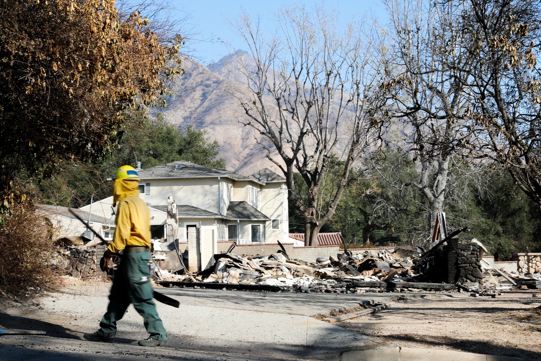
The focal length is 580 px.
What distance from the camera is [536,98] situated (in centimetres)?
1005

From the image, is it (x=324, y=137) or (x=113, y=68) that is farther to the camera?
(x=324, y=137)

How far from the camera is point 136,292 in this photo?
6277mm

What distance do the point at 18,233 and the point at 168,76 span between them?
12.8 feet

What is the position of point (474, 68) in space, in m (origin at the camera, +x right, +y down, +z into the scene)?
(4.01, -2.21, 11.35)

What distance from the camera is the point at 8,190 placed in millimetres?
8797

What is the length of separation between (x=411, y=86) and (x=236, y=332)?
259 inches

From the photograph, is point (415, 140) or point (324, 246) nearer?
point (415, 140)

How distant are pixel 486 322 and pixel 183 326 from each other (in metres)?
4.90

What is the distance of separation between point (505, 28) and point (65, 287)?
999cm

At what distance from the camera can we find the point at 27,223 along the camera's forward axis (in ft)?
32.8

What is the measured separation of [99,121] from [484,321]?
7.15 m

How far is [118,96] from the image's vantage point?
964 cm

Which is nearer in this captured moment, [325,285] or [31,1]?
[31,1]

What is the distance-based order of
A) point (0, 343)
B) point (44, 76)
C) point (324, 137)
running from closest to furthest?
point (0, 343) → point (44, 76) → point (324, 137)

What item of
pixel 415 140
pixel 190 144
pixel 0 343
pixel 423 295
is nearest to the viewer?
pixel 0 343

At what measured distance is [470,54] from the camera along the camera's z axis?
11.3 metres

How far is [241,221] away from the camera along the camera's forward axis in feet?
140

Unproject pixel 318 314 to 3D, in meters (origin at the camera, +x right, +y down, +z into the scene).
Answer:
(0.83, 2.30, 9.90)

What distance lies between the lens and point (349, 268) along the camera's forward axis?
2134cm

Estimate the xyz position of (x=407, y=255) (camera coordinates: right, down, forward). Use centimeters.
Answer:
(653, 360, 2756)

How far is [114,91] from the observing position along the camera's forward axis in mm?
9445

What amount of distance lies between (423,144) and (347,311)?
390 centimetres
